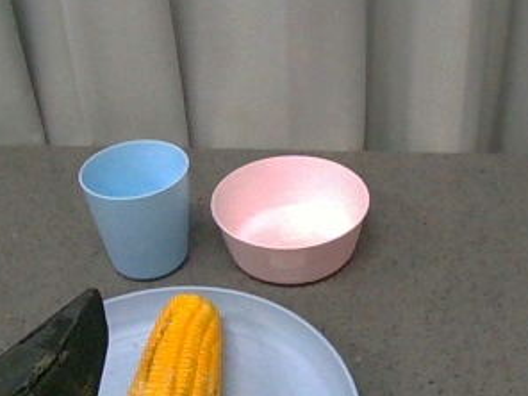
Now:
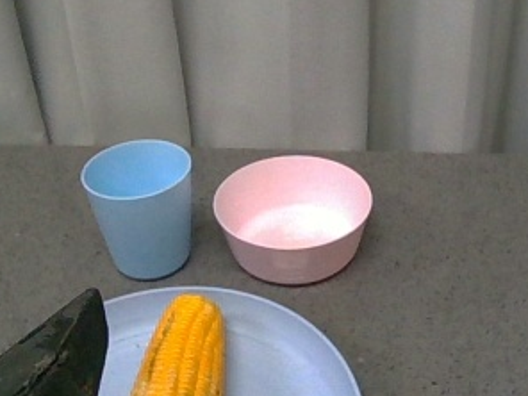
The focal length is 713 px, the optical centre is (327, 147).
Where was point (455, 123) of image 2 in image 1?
[452, 123]
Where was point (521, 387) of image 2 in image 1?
[518, 386]
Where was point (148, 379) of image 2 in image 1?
[146, 378]
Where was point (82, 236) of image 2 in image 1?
[80, 236]
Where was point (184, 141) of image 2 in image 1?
[182, 142]
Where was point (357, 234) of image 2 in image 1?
[354, 234]
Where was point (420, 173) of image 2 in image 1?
[417, 173]
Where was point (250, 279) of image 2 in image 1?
[248, 278]
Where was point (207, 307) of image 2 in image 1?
[205, 307]
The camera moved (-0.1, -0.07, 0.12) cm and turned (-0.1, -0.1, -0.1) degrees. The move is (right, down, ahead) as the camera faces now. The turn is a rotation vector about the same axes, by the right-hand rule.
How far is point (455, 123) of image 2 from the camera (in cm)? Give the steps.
Same point in image 1: (452, 123)
Lens distortion: small
With the camera's turn undone = (452, 123) rotated by (0.1, 0.1, 0.1) degrees = (453, 122)
Shift in x = 453 - 455 = -2 px, too small to triangulate
Estimated depth: about 67.6 cm
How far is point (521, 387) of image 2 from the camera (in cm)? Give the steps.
Same point in image 1: (518, 386)
Lens distortion: small
With the camera's turn undone = (518, 386) rotated by (0.1, 0.1, 0.1) degrees = (519, 385)
Shift in x = 519 - 521 = -2 px, too small to triangulate
Estimated depth: about 43.6 cm
